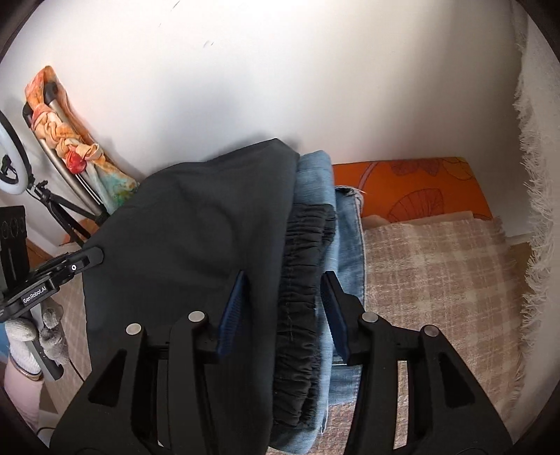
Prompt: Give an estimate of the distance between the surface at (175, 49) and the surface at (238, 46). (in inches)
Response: 2.2 in.

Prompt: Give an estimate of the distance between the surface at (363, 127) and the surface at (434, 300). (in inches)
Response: 6.3 in.

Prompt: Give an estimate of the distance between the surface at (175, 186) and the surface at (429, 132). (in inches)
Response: 10.2 in.

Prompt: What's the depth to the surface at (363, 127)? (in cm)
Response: 17.9 cm.

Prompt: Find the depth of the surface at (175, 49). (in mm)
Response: 121 mm.

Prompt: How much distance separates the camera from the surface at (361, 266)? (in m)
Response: 0.137 m.

